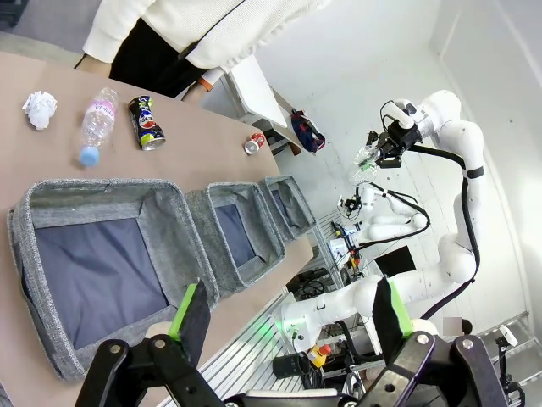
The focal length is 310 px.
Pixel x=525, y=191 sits 2.5 m from the camera.
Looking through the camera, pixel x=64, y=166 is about 0.4 m away.
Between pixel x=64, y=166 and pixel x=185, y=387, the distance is 0.5 m.
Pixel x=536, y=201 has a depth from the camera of 2.3 m.
